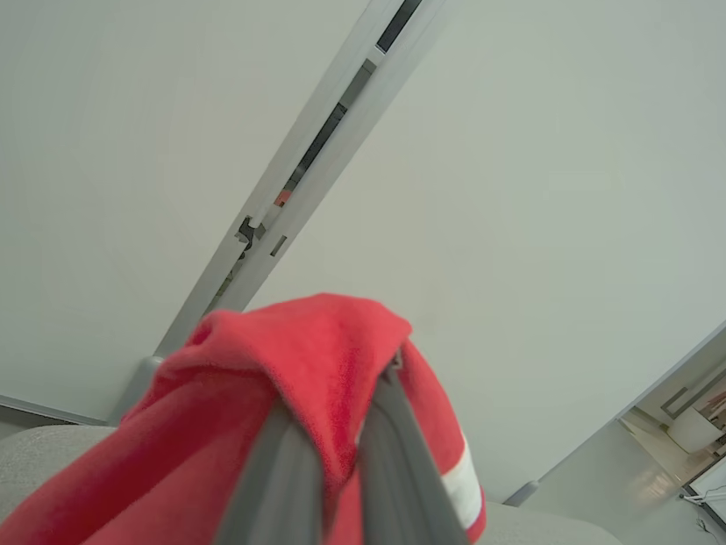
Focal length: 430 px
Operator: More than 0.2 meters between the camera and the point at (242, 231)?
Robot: yes
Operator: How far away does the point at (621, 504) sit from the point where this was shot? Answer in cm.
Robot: About 227.3 centimeters.
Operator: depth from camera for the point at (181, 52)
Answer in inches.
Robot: Around 17.5 inches.
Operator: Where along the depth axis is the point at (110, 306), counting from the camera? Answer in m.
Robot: Roughly 0.563 meters.
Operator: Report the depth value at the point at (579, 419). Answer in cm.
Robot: Approximately 105.2 centimeters.
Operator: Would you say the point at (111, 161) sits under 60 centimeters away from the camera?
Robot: yes
